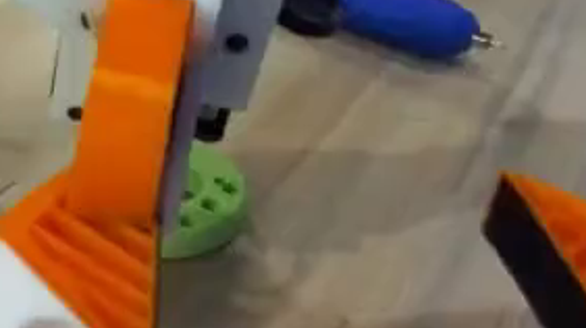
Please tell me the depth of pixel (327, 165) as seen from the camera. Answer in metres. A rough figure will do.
Around 0.49 metres.
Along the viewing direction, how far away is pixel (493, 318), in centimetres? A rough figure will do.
Its depth is about 40 centimetres.
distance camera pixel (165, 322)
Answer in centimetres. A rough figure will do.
37 centimetres or so.
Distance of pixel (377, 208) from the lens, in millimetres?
Estimated at 463 millimetres.
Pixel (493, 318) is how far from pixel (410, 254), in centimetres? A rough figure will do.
Estimated: 5 centimetres.
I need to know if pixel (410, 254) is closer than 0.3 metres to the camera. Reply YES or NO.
NO
